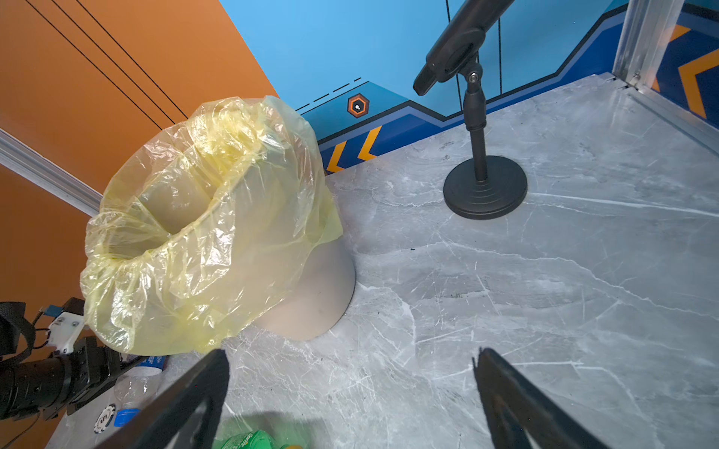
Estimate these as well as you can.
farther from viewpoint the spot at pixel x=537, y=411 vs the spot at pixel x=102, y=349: The spot at pixel x=102, y=349.
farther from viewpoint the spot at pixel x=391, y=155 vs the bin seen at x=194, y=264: The spot at pixel x=391, y=155.
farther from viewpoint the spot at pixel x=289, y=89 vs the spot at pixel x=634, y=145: The spot at pixel x=289, y=89.
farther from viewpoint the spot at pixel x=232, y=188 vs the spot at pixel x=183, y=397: The spot at pixel x=232, y=188.
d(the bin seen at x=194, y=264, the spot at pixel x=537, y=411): 0.202 metres.
